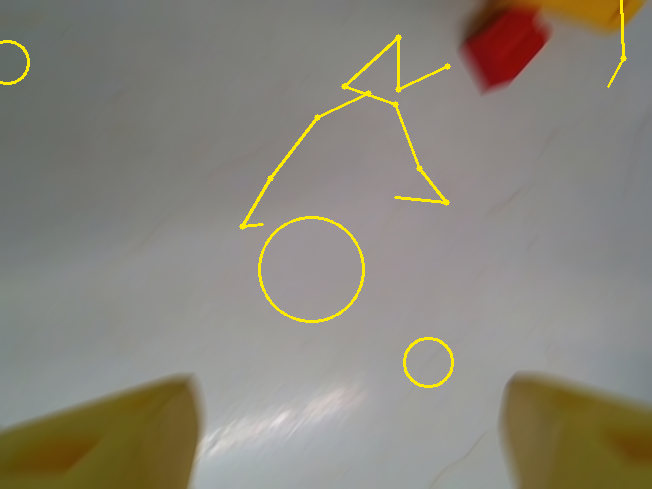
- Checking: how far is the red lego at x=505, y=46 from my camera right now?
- The red lego at x=505, y=46 sits about 10.3 in away.
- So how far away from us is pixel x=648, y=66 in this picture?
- That's 14.9 in.
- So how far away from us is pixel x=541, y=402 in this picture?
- I'd say 3.0 in.
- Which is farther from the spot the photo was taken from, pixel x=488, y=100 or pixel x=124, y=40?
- Pixel x=488, y=100 is the more distant one.
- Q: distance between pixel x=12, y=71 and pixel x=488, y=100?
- Approximately 9.4 in.
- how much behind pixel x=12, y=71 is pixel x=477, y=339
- My estimate is 4.5 in.
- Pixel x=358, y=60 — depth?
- Roughly 9.2 in.
